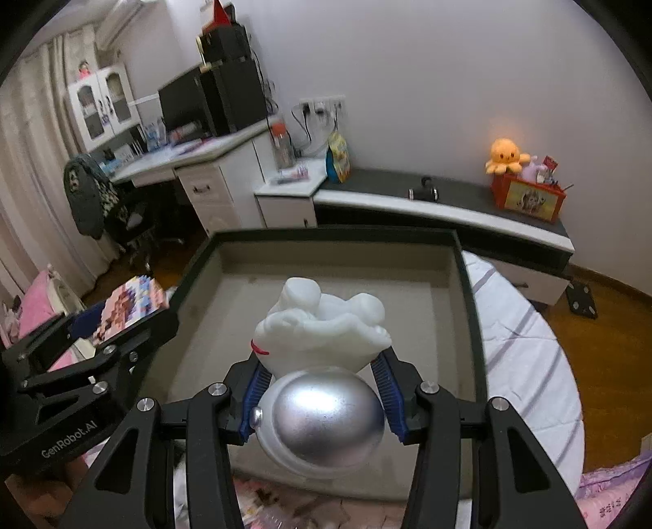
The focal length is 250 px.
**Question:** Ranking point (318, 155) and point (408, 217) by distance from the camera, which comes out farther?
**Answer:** Point (318, 155)

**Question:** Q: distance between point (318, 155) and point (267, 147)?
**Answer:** 28.1 cm

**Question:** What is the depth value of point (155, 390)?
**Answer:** 18.8 cm

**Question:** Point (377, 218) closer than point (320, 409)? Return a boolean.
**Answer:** False

